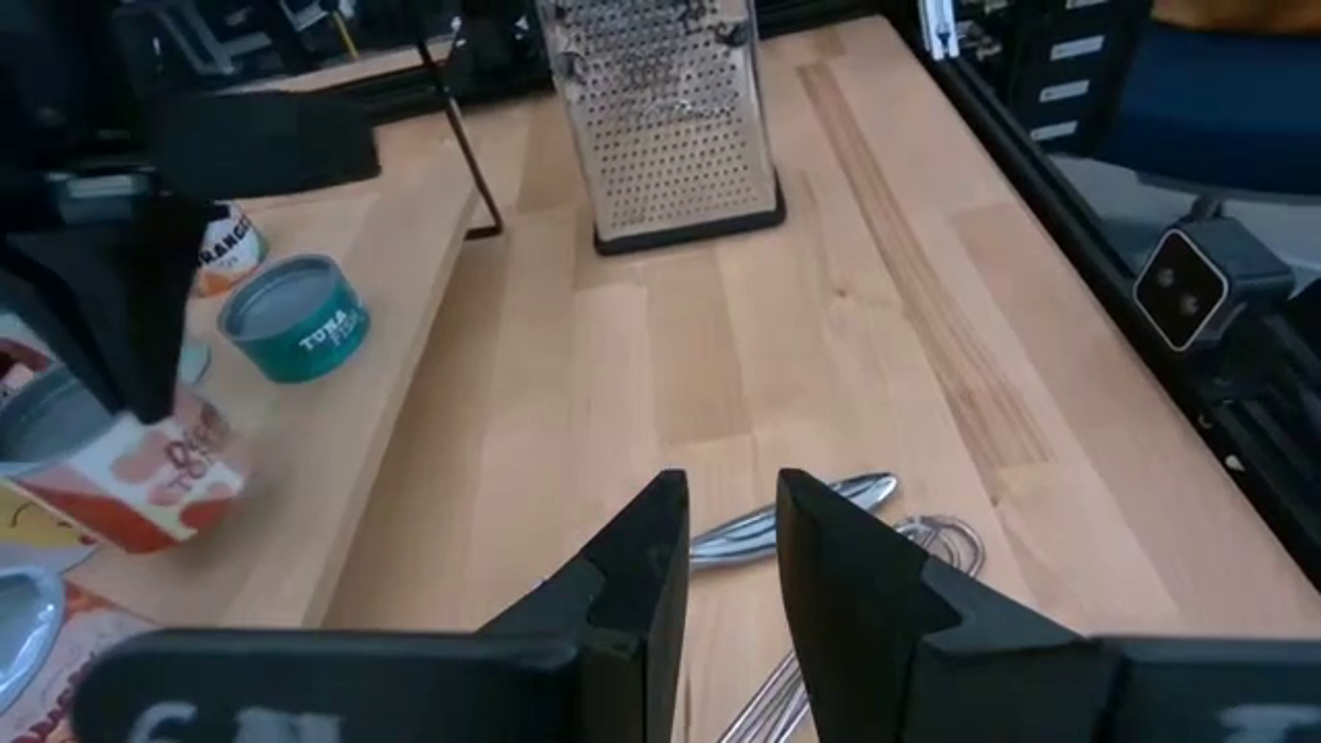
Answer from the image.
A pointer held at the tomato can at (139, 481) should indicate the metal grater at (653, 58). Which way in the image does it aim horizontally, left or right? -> right
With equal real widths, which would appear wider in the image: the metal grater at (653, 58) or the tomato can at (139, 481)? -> the tomato can
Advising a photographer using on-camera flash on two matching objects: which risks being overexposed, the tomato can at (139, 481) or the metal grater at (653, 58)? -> the tomato can
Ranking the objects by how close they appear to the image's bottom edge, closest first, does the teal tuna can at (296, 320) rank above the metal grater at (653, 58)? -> yes
